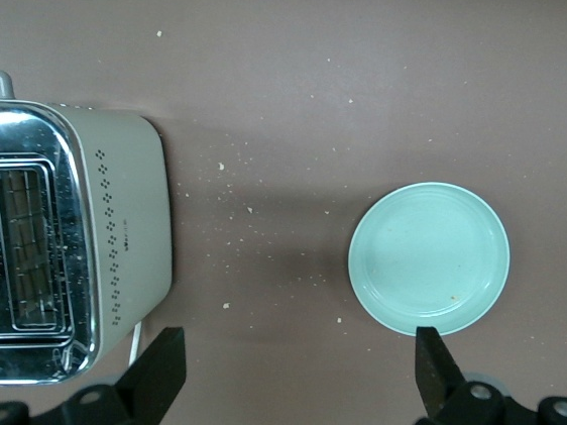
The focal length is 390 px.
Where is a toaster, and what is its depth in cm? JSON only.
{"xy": [81, 243], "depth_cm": 32.3}
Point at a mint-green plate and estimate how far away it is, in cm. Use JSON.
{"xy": [428, 258], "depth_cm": 50.0}
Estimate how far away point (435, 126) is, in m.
0.483
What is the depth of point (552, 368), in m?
0.523
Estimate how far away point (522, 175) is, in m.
0.489
